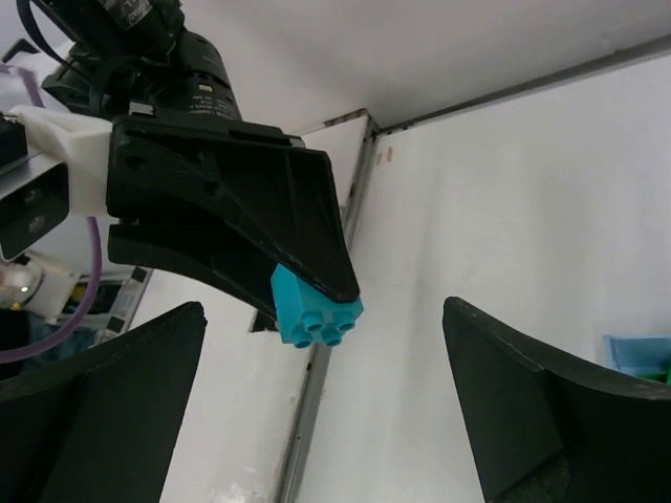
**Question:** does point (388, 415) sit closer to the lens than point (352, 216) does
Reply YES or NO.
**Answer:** YES

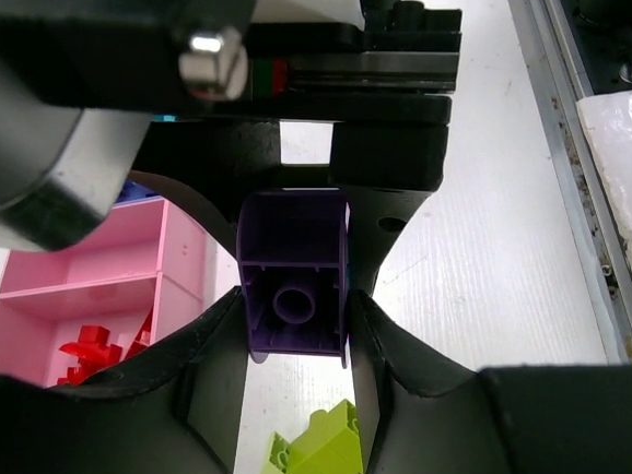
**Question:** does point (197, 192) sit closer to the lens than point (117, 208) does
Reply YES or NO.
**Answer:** YES

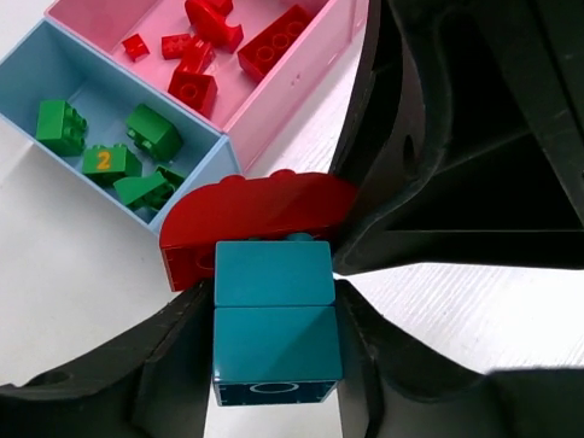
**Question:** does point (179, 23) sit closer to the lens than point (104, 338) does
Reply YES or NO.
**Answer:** NO

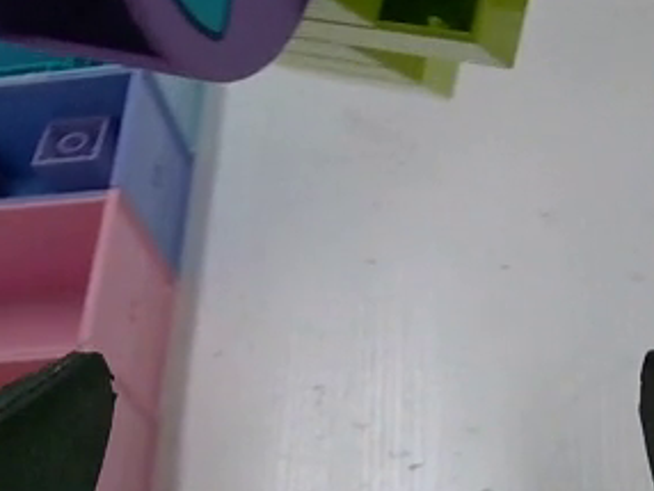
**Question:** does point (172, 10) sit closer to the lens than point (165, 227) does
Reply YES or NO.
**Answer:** YES

